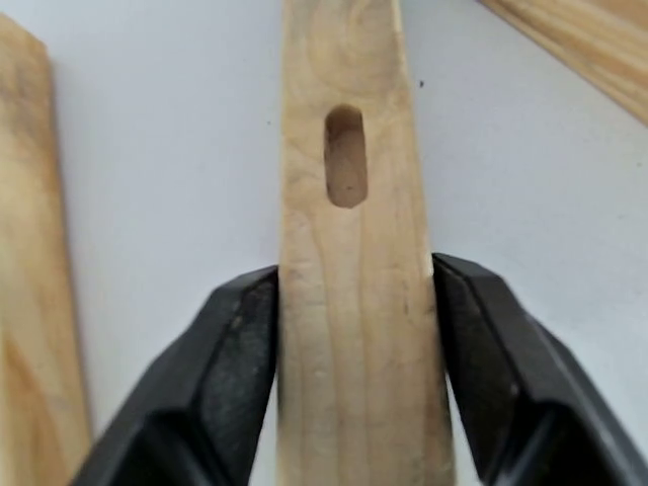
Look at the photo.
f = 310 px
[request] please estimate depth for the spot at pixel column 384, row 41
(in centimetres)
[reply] Roughly 9.5 centimetres.
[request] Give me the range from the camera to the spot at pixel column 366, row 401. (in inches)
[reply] Roughly 3.0 inches.
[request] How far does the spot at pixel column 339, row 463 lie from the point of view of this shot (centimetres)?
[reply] Roughly 7.4 centimetres.
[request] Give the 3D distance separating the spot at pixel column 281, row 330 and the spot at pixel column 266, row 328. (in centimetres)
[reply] Roughly 0.4 centimetres.
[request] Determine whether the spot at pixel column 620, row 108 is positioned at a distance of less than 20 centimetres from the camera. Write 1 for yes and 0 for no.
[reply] 1
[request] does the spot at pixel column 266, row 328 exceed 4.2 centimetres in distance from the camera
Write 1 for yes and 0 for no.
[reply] 1
